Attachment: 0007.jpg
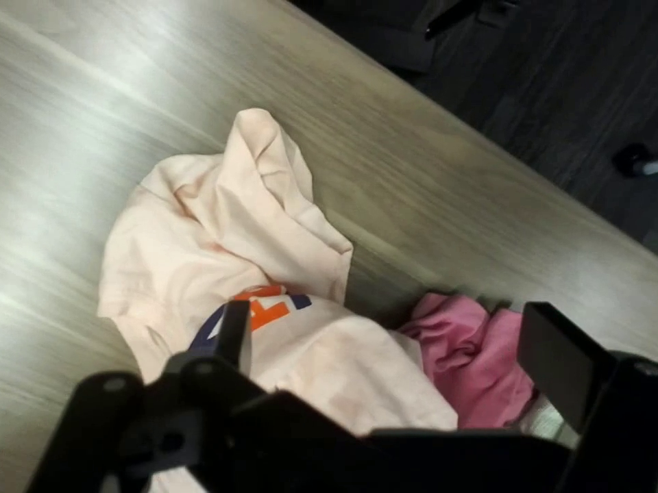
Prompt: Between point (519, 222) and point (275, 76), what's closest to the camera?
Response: Point (275, 76) is closer to the camera.

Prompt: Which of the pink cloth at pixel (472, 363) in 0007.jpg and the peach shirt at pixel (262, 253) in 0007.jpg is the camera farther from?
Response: Farther: the pink cloth

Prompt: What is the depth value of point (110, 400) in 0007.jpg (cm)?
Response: Its depth is about 9.8 cm.

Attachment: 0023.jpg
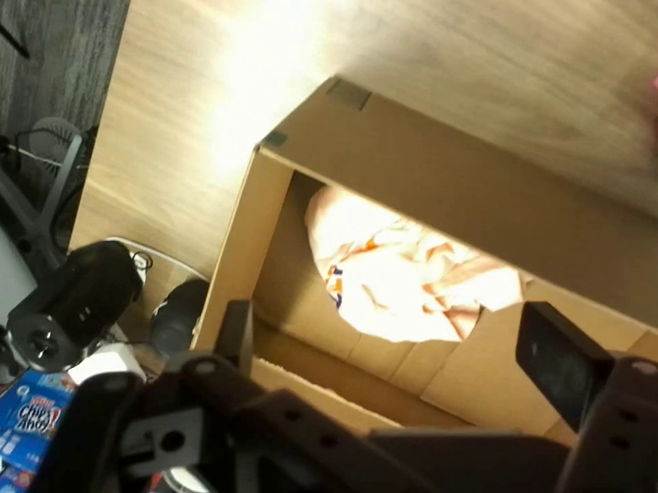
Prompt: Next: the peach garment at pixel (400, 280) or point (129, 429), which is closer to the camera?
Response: Point (129, 429) is nearer.

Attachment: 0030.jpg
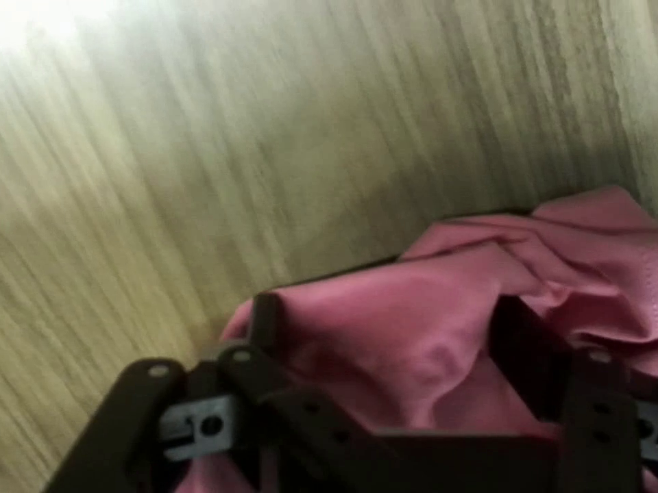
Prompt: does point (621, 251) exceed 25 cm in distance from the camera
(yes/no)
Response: no

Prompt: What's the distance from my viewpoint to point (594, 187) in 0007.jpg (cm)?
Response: Point (594, 187) in 0007.jpg sits about 125.8 cm away.

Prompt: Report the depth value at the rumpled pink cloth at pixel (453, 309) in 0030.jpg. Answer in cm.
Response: Somewhere near 14.9 cm.

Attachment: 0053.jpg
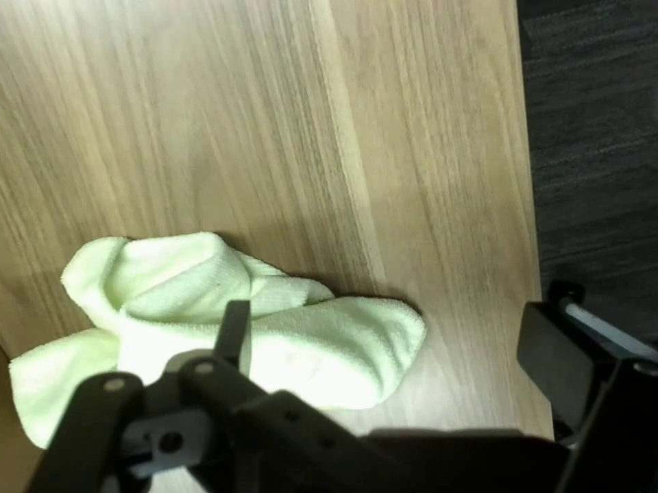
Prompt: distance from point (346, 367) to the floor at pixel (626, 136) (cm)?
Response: Looks like 103.9 cm.

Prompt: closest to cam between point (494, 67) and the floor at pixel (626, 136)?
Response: The nearer one is point (494, 67).

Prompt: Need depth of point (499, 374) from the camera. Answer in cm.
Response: Somewhere near 39.8 cm.

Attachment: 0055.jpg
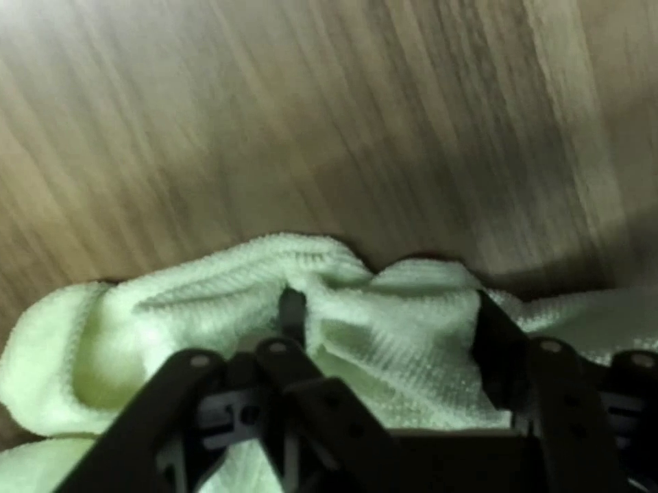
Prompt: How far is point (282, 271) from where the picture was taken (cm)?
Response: Roughly 16.4 cm.

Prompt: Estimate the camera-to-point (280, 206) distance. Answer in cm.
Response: It's 16.4 cm away.

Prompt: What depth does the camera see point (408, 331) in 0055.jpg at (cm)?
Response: The camera is 15.6 cm from point (408, 331) in 0055.jpg.

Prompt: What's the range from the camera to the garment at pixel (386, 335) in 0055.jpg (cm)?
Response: Maybe 15.6 cm.

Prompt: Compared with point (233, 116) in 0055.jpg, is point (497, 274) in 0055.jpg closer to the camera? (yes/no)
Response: no

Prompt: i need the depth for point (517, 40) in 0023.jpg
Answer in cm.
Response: I'd say 51.0 cm.

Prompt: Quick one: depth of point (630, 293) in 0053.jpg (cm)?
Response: Around 124.2 cm.

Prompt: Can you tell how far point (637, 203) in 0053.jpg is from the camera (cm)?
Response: Close to 116.2 cm.

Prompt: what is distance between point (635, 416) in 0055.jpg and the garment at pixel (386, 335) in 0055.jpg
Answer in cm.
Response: My estimate is 6.4 cm.

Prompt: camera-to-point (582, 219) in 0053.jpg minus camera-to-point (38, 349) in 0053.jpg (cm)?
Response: 84.9 cm more distance.

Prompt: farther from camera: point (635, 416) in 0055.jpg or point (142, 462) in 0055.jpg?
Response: My answer is point (635, 416) in 0055.jpg.

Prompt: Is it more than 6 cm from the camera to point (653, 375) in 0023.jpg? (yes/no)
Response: yes

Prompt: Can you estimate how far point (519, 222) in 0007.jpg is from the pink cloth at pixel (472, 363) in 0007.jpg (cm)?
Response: 11.8 cm

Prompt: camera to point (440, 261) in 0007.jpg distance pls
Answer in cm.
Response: Depth: 40.4 cm.

